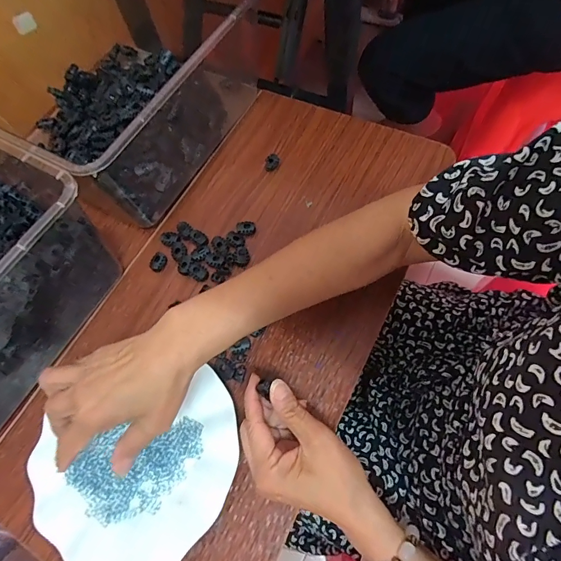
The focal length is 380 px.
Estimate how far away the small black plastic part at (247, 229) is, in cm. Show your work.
Endpoints: (235, 228), (256, 228)
Physical size ≈ 2.4 cm
Apparent size = 256 − 235 = 21 px
Depth = focal length × physical size / apparent size = 380 × 2.4 / 21 = 43.4 cm
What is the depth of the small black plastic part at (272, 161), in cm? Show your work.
Endpoints: (272, 153), (272, 171)
Physical size ≈ 2.4 cm
Apparent size = 171 − 153 = 18 px
Depth = focal length × physical size / apparent size = 380 × 2.4 / 18 = 50.7 cm
